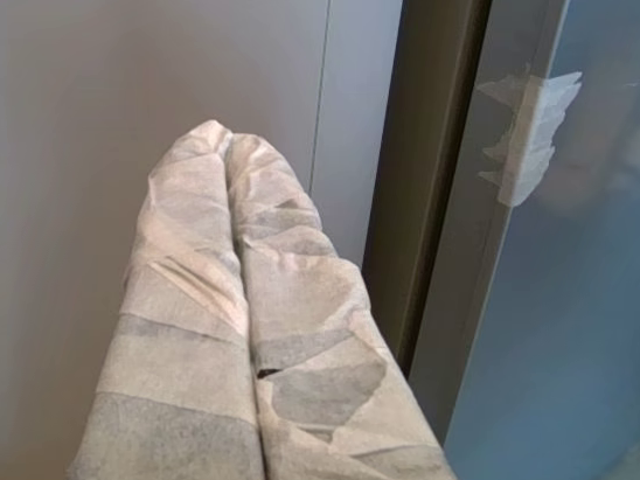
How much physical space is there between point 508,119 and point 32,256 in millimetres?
326

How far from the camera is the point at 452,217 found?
0.612m

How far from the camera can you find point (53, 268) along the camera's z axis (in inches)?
16.53

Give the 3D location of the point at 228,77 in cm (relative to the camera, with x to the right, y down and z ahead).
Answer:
(-5.4, -9.6, 44.2)

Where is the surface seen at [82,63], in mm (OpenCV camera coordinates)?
(-120, -90, 366)

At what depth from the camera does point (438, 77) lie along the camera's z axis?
22.28 inches

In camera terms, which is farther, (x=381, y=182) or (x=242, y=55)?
(x=381, y=182)

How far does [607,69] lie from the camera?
55.3 cm

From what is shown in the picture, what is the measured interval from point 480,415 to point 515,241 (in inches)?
7.90

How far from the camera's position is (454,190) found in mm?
601

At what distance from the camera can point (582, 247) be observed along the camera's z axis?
67.7 cm

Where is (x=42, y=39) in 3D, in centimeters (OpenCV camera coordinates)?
(-13.2, -9.7, 34.3)

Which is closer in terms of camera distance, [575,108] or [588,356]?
[575,108]

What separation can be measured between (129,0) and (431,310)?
392 mm

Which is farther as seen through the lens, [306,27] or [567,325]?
[567,325]

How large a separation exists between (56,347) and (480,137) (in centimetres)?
32.7

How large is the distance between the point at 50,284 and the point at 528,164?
0.325 meters

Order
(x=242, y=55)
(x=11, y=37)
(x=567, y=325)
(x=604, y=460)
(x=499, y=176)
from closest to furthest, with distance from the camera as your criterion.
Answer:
1. (x=11, y=37)
2. (x=242, y=55)
3. (x=499, y=176)
4. (x=567, y=325)
5. (x=604, y=460)

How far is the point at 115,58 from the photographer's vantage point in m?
0.378

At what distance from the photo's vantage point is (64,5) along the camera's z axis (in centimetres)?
34.2

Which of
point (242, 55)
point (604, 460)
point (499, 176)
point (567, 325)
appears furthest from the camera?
point (604, 460)

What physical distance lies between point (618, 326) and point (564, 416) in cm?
11.5

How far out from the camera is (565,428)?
90.7 centimetres
